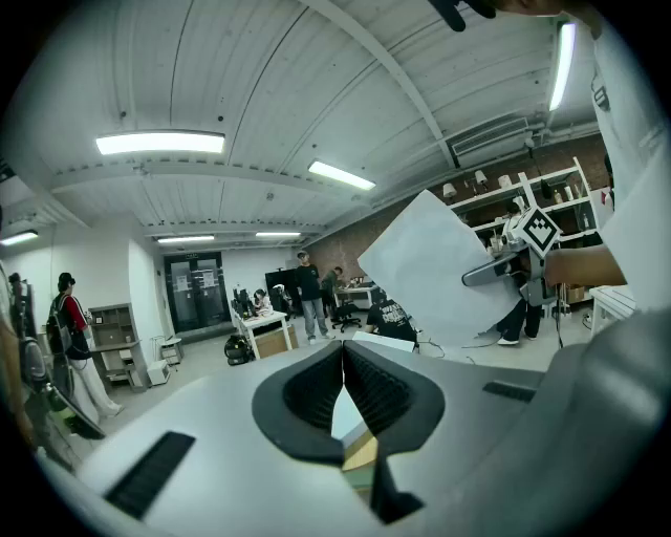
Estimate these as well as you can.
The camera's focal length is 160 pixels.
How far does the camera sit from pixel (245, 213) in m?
Around 3.03 m.
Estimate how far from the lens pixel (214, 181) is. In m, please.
About 1.81 m from the camera.
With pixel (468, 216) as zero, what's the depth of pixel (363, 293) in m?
It's 2.12 m farther away.
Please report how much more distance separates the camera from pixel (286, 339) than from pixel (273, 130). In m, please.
That's about 0.82 m.
